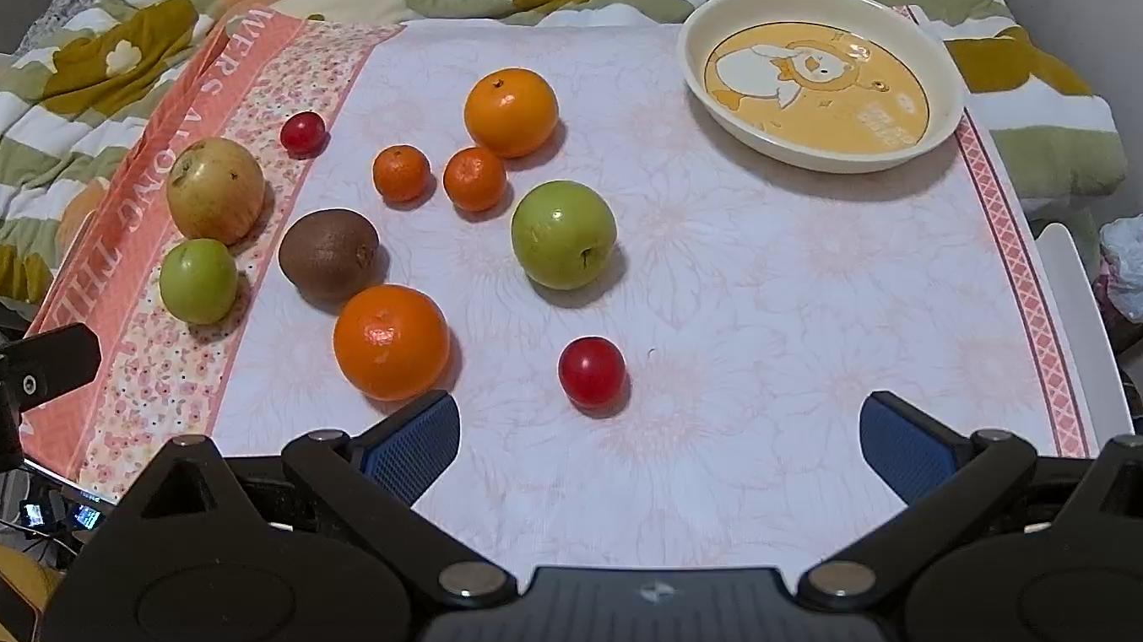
Query: Suppose a coordinate system puts the green apple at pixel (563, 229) at a higher x than the brown kiwi-like fruit at pixel (329, 251). Toward which image side, right or left, does x increase?
A) right
B) left
Result: A
Query: A vertical line starts at the photo's centre and slides sideways. To reach a side edge without ever crossing the plastic bag at pixel (1140, 248), which way should it slide, right or left?
A) left
B) right
Result: A
Query: If some code reports x(the brown kiwi-like fruit at pixel (329, 251)) < x(the green apple) for this photo, which way across the image, right or left, does its x-axis run?
A) right
B) left
Result: A
